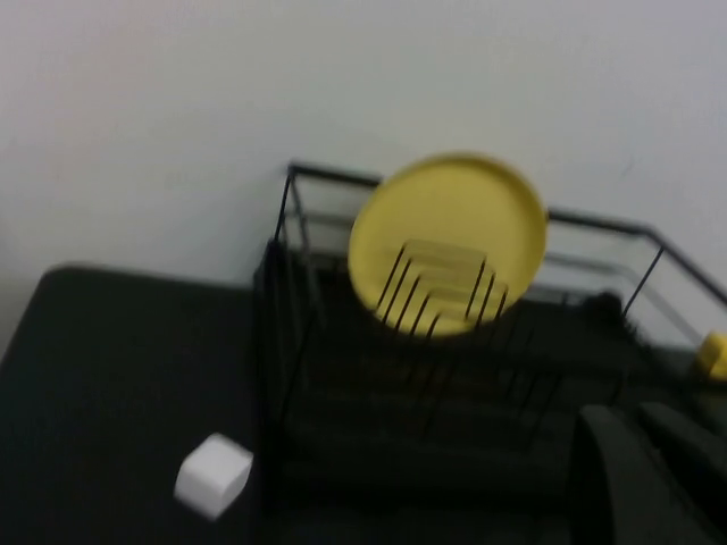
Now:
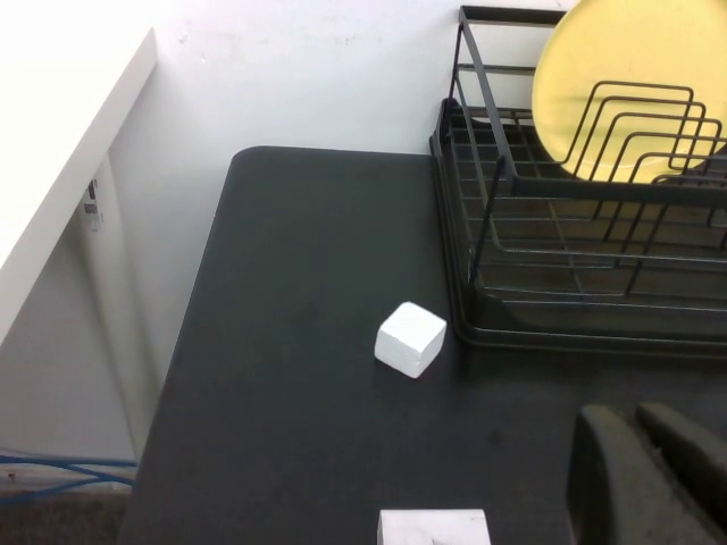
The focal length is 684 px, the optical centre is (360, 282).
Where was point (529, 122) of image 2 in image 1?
[346, 270]
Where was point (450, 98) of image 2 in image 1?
[275, 241]
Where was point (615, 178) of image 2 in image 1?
[417, 327]
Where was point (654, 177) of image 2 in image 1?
[451, 330]
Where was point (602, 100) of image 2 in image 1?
[410, 257]
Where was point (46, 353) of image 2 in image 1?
out of view
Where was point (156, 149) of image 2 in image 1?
out of view
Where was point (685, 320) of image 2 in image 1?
[471, 464]
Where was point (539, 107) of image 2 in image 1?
[354, 258]
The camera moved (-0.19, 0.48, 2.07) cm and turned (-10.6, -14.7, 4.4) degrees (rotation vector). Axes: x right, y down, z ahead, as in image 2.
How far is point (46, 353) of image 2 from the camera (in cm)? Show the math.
Same point in image 1: out of view, so can't triangulate
Estimated depth ~ 87.1 cm
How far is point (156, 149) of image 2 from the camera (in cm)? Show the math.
Same point in image 1: out of view, so can't triangulate
Estimated depth ~ 70.2 cm
